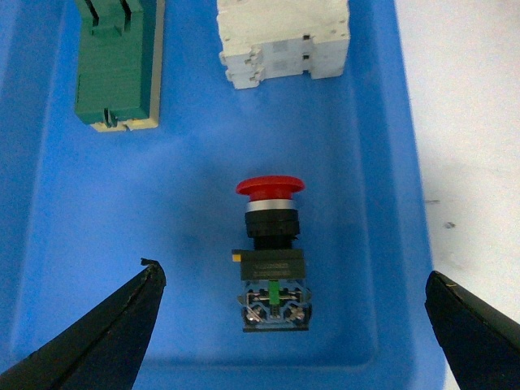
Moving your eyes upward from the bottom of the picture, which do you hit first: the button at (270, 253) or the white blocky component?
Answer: The button.
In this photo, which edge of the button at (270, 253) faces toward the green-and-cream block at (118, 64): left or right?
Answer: Left.
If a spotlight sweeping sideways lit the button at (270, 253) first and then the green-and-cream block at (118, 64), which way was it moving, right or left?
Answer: Left.
